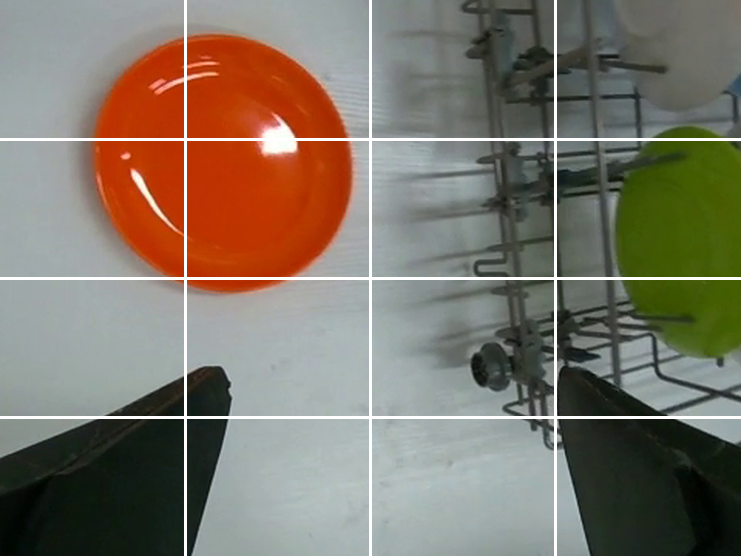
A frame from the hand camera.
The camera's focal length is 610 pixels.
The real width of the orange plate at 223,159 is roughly 0.151 m.
